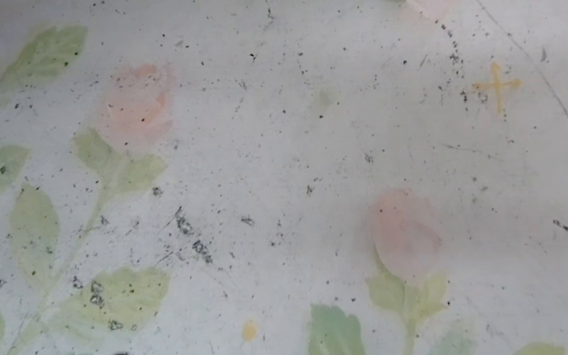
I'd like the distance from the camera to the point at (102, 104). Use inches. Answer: 10.8
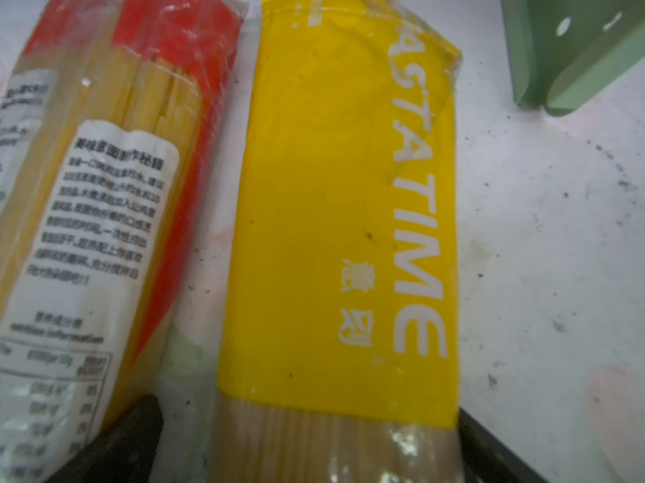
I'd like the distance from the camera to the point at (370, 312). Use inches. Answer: 2.9
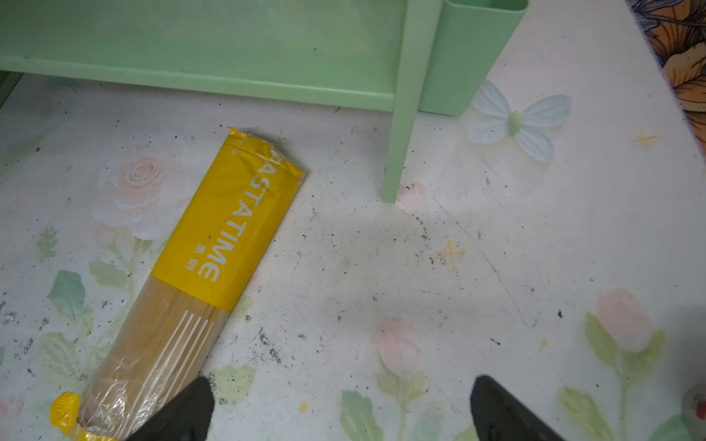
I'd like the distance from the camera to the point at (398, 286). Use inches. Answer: 9.3
